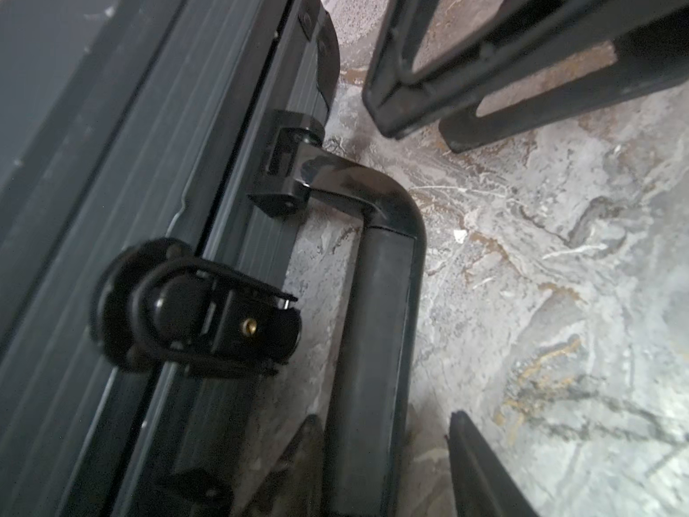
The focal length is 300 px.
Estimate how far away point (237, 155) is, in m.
0.105
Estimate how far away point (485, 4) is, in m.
0.172
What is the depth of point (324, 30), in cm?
15.1
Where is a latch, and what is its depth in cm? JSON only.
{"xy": [179, 309], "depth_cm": 7.8}
